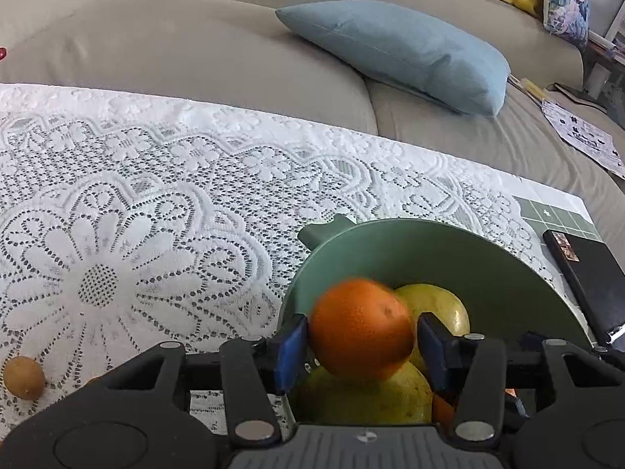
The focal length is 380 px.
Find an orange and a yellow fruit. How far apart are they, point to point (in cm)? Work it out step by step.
Orange: at (359, 326), depth: about 13.4 cm
Yellow fruit: at (420, 299), depth: about 21.7 cm
Gap in the image plane: about 3.5 cm
Depth gap = 21.7 - 13.4 = 8.3 cm
Straight-line distance = sqrt(gap in the image plane^2 + depth gap^2) = sqrt(3.5^2 + 8.3^2) = 9.0 cm
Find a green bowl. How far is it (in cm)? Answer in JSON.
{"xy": [507, 301], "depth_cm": 24.8}
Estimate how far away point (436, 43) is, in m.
0.602
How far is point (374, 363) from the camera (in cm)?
13.4
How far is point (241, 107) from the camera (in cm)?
44.4
